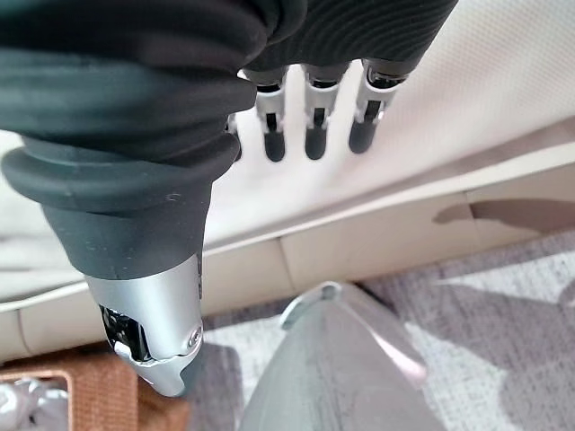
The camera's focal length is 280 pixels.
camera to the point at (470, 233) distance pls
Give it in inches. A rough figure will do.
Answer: 13
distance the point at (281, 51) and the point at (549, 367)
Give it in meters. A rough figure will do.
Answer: 0.67
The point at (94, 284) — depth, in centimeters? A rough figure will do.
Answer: 6
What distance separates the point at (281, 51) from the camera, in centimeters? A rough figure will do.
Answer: 9
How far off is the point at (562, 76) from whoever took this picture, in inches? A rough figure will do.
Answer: 9
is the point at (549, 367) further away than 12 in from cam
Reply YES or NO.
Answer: YES
